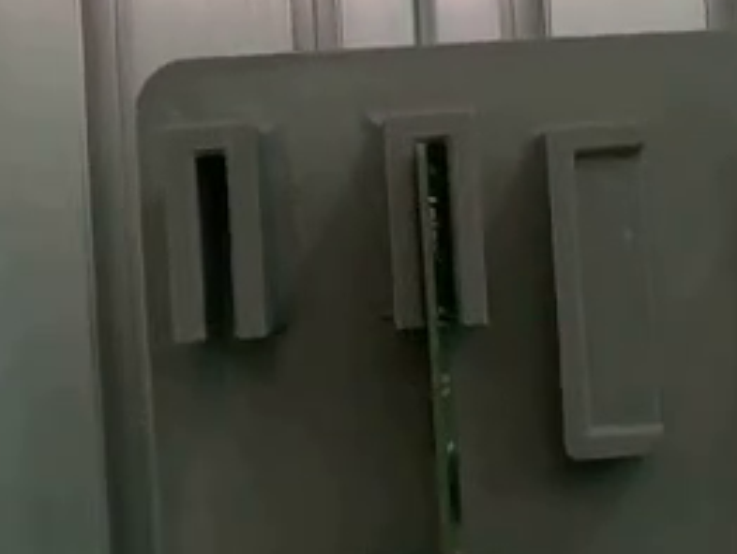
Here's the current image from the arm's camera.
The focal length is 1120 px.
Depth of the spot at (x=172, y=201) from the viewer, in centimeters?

18.4 centimetres

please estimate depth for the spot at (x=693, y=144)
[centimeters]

20.2 centimetres

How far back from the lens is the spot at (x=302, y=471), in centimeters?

20.7 centimetres

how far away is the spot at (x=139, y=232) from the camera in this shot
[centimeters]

21.2 centimetres

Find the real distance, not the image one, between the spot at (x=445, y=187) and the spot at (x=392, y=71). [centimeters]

3.1 centimetres

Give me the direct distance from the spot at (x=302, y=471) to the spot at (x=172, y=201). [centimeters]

5.7 centimetres

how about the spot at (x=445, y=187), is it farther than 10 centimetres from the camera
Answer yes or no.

Yes

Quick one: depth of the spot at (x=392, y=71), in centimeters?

20.3 centimetres

